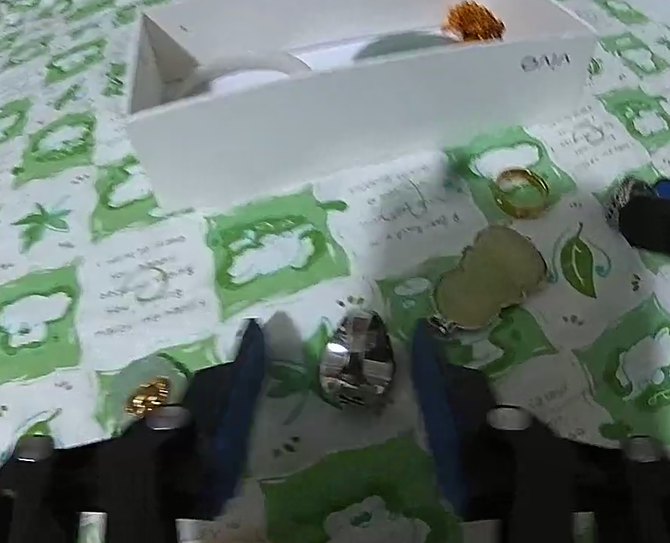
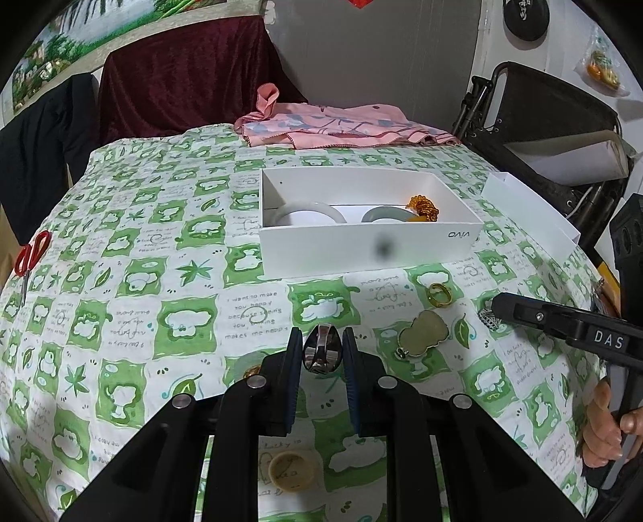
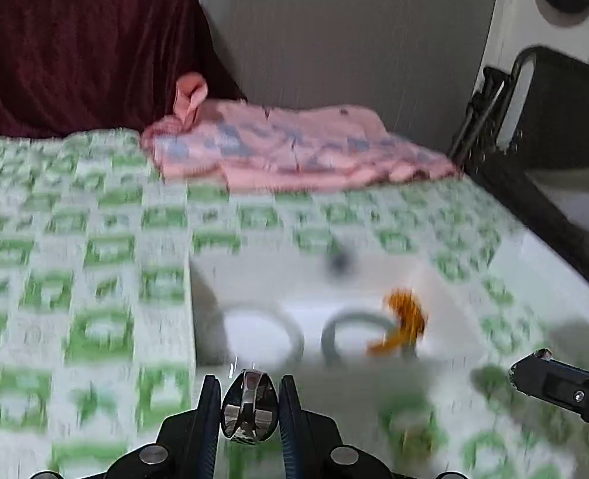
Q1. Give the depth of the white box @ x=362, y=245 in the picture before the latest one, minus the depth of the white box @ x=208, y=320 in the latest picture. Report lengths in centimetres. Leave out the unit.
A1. -6.1

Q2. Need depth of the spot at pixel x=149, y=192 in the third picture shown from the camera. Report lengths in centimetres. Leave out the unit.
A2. 36.1

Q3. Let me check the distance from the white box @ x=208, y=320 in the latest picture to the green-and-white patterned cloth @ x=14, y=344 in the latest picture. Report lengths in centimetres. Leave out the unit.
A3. 13.5

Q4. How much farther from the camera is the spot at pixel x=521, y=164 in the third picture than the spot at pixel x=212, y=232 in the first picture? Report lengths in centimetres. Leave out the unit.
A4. 55.6

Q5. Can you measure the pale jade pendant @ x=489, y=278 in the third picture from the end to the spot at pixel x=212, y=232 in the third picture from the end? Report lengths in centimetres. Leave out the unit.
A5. 9.5

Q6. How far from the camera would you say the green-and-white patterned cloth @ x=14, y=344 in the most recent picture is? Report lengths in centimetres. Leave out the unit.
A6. 17.3

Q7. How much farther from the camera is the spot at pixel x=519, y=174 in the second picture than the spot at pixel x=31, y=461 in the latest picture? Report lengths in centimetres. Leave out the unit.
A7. 36.0

